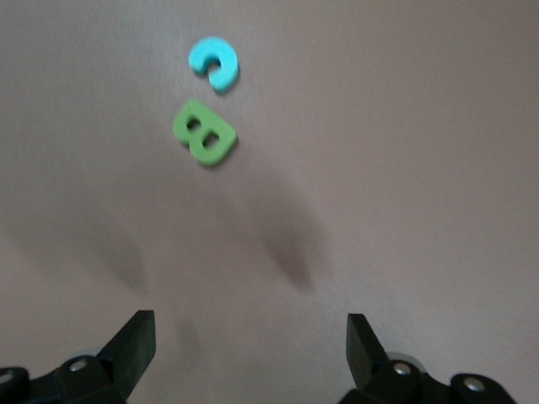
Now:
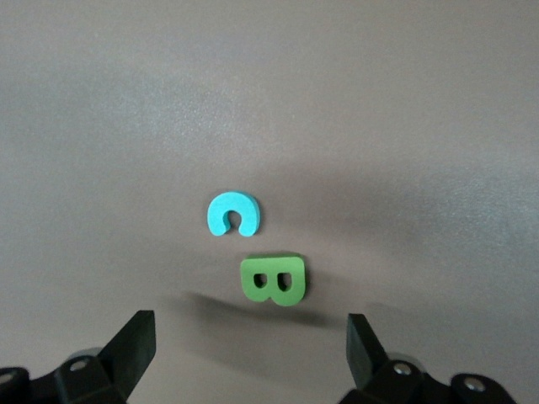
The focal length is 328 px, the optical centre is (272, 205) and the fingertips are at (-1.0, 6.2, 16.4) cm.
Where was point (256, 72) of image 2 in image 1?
out of view
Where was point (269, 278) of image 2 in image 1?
[201, 127]
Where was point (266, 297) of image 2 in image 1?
[186, 139]
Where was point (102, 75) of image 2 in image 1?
out of view
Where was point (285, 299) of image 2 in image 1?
[200, 154]
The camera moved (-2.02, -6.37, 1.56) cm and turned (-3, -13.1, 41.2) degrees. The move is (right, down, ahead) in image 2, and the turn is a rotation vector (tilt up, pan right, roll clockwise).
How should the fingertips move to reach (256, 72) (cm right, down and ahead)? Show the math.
Same point in image 1: out of view, so can't triangulate
Depth by eye: about 15.4 cm
Right of the camera = (x - centre x) * depth / focal length = (256 - 272) * 15.4 / 328 = -0.8 cm
Down from the camera = (y - centre y) * depth / focal length = (72 - 205) * 15.4 / 328 = -6.2 cm
From the fingertips = (right, down, depth) - fingertips = (-0.8, -6.2, 15.4) - (-1.0, 6.2, 16.4) = (0.2, -12.4, -1.0) cm
Is that point where the fingertips would close? no
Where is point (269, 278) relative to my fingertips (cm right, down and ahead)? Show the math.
Same point in image 1: (201, 127)
Lens distortion: small
With the camera's turn undone = (201, 127) rotated by (3, 13.1, -41.2) degrees = (232, 153)
Shift in y = 153 - 278 = -125 px
Pixels from centre = 153 - 205 = -52 px
Depth = (focal length * move down - pixels from centre * move ahead) / shift = (328 * (-6.37) - (-52) * 1.56) / (-125) = (-2089.36 - (-81.12)) / (-125) = -2008.24 / (-125) = 16.1 cm
Right of the camera = (x - centre x) * depth / focal length = (269 - 272) * 16.1 / 328 = -0.1 cm
Down from the camera = (y - centre y) * depth / focal length = (278 - 205) * 16.1 / 328 = 3.6 cm
From the fingertips = (right, down, depth) - fingertips = (-0.1, 3.6, 16.1) - (-1.0, 6.2, 16.4) = (0.9, -2.6, -0.3) cm
Is that point where the fingertips would close? no
